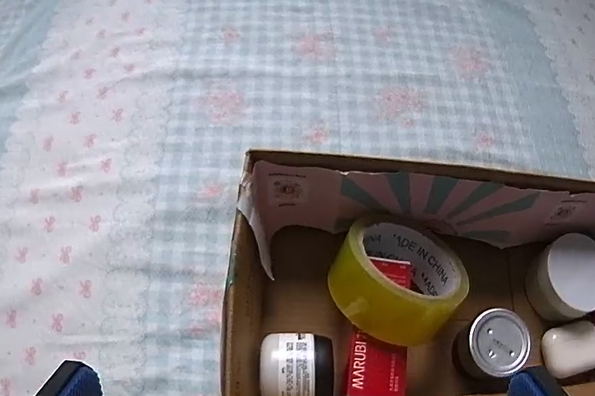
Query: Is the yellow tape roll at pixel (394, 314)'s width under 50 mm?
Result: no
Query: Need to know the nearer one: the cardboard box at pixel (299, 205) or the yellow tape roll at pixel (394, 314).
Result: the yellow tape roll
